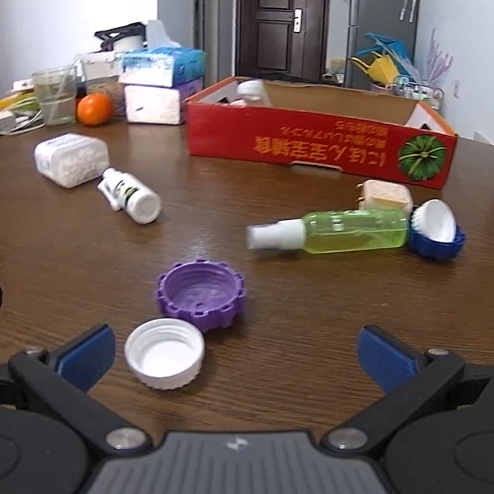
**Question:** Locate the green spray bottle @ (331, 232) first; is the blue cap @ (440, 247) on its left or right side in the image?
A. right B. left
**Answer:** A. right

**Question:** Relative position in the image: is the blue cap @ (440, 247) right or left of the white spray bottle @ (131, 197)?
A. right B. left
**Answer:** A. right

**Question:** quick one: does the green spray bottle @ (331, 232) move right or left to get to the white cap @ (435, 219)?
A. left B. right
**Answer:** B. right

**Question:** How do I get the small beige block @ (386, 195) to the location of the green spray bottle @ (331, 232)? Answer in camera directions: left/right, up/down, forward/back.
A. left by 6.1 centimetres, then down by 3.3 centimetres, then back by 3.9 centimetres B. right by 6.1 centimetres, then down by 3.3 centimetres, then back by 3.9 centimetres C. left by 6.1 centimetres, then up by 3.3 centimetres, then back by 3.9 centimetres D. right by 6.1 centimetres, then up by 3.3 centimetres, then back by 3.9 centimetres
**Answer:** A. left by 6.1 centimetres, then down by 3.3 centimetres, then back by 3.9 centimetres

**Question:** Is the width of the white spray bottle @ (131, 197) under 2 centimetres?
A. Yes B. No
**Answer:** B. No

